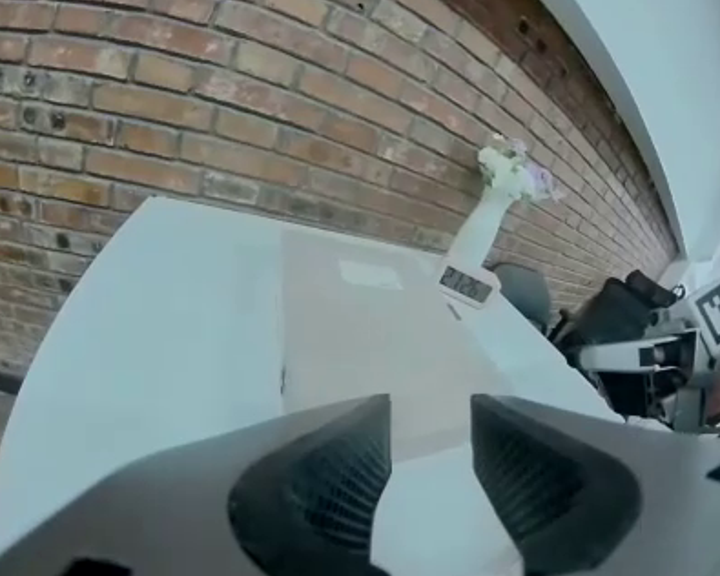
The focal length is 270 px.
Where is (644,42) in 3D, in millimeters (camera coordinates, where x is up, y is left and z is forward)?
(673, -724, 309)

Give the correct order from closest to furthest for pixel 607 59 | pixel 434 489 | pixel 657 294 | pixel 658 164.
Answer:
pixel 434 489 → pixel 607 59 → pixel 658 164 → pixel 657 294

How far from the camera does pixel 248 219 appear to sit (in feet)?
1.805

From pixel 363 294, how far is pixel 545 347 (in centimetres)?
44.4

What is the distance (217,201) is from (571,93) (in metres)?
0.967

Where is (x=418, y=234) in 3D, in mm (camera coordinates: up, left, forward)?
(142, -151, 707)

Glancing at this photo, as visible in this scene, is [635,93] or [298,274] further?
[635,93]

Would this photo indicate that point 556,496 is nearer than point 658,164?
Yes

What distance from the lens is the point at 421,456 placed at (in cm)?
25.6

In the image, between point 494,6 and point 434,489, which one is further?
point 494,6

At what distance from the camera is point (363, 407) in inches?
4.14

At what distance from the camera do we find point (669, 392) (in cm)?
16.3

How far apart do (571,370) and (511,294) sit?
1.426 feet

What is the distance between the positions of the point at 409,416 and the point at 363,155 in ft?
1.656

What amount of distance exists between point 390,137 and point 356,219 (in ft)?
0.660

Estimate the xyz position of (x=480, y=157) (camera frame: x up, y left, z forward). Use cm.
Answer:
(30.4, -26.8, 54.9)

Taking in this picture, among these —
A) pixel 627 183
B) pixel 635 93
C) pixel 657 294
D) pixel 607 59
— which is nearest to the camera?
pixel 607 59

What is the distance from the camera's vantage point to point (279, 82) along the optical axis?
16.99 inches

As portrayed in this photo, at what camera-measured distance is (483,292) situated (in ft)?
1.767

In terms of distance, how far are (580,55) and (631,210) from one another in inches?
38.43

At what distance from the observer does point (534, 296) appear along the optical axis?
0.905m

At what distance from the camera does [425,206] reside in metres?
0.661

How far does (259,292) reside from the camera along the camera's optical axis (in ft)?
1.297
